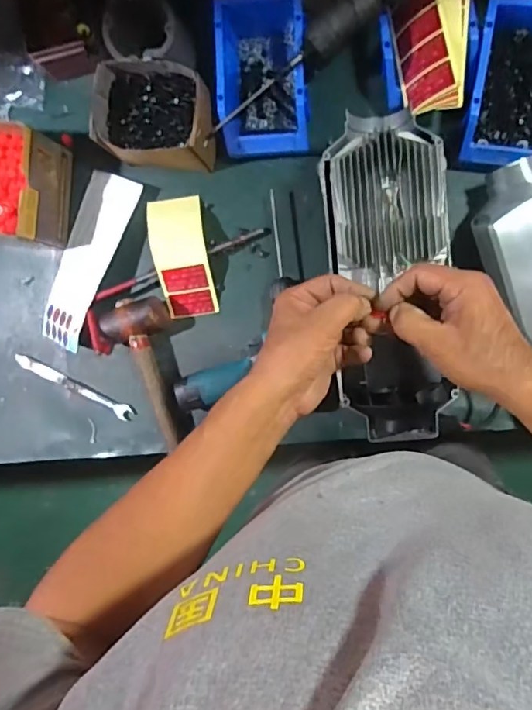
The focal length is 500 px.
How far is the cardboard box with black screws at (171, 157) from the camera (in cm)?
68.9
